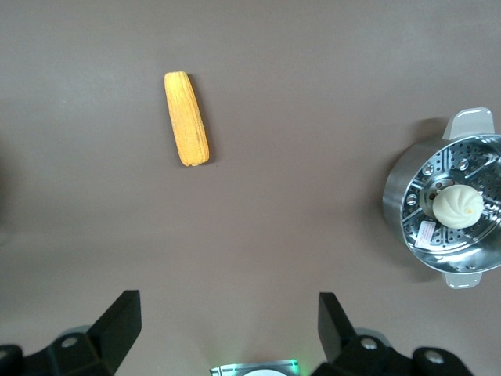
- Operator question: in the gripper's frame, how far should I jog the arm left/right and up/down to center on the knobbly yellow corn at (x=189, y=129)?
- Left by 3.5 inches; up by 4.6 inches.
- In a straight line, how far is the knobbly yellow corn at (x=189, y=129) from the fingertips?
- 14.8 inches.
